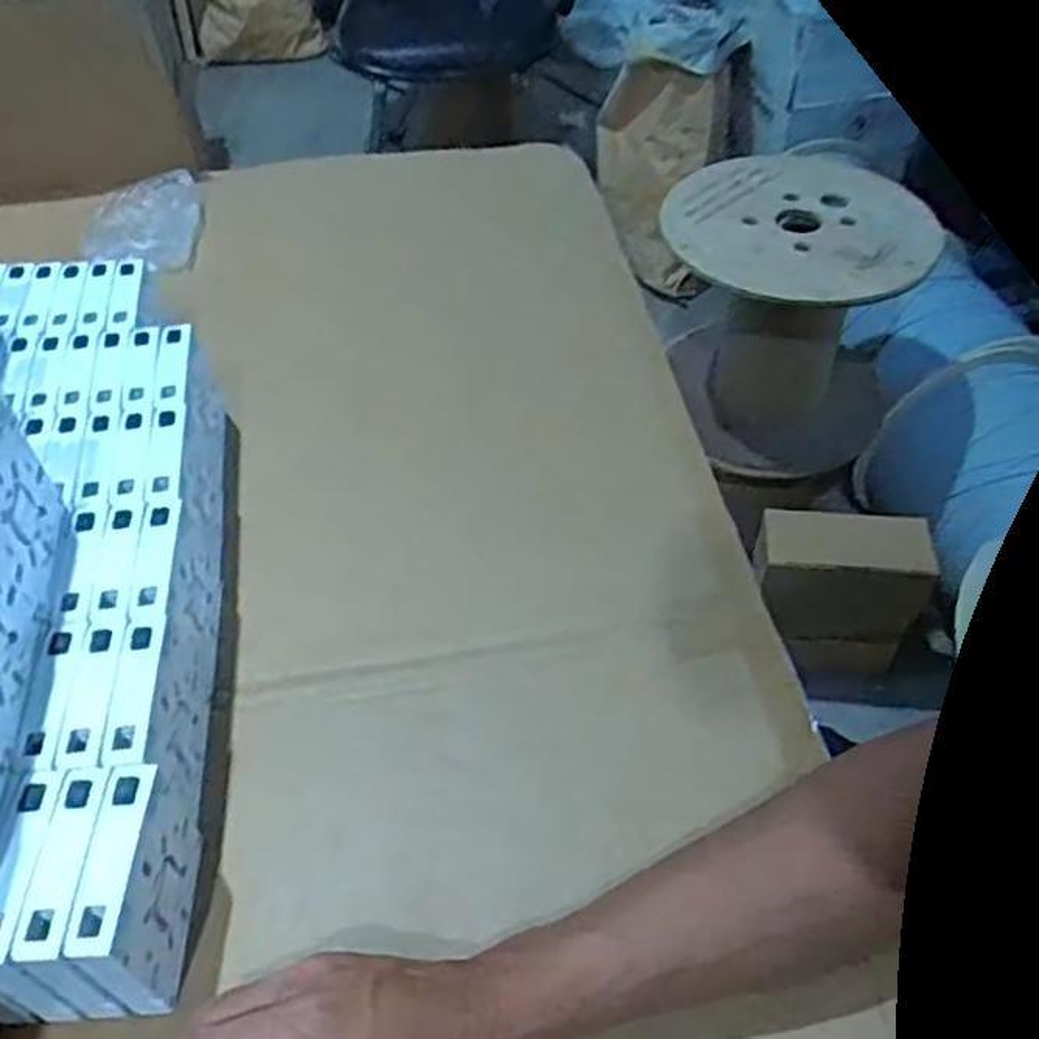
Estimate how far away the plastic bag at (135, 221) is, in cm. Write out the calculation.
Edges: (87, 224), (203, 224)
Actual span ~ 10.9 cm
Span in the image = 203 - 87 = 116 px
Focal length ~ 920 px
Depth = focal length * actual span / span in the image = 920 * 10.9 / 116 = 86.4 cm
